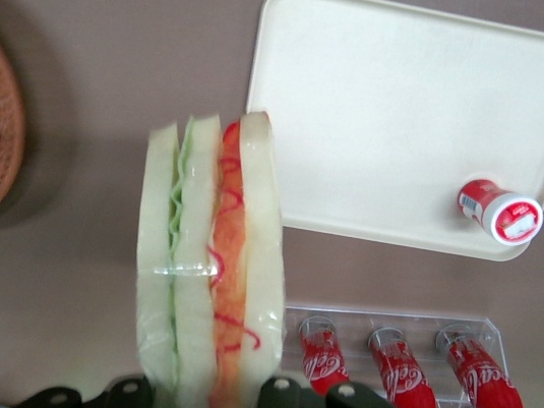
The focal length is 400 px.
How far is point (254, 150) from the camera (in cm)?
15.0
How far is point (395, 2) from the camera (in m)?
0.416
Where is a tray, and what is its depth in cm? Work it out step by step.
Location: (395, 103)
Edge pixels: (388, 242), (435, 12)
Apparent size = sqrt((435 - 388)^2 + (242 - 12)^2) = 235 px
Real size ≈ 26.8 cm
Distance = focal length * real size / apparent size = 400 * 26.8 / 235 = 45.6 cm
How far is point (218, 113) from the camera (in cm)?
45.7
